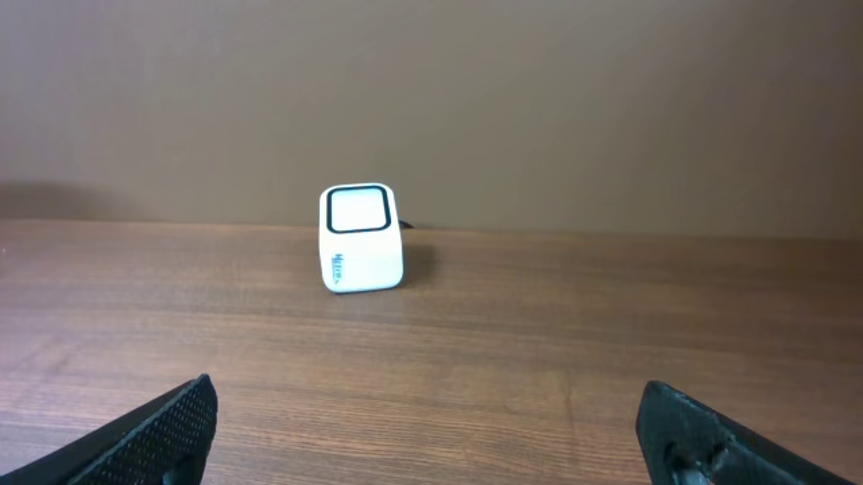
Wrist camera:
> How wide must the gripper open to fit around the white rounded-rectangular scanner at (358,233)?
87 mm
> For this image, determine the depth of the white rounded-rectangular scanner at (358,233).
483 mm
